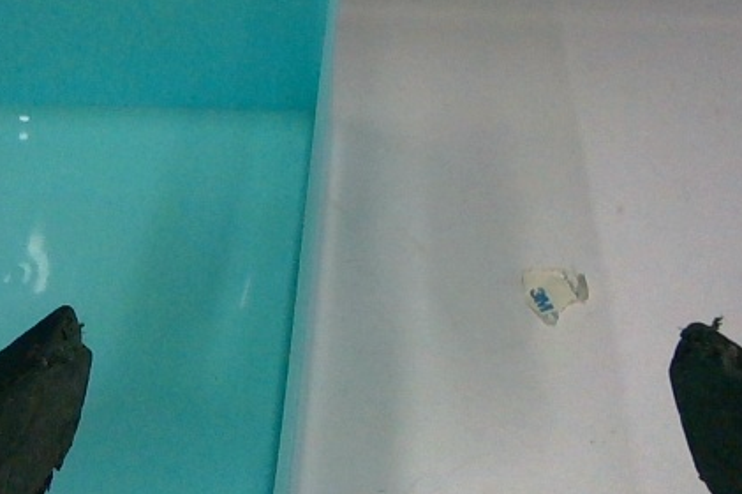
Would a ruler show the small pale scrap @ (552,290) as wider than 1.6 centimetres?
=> yes
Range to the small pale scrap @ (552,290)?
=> 0.319 metres
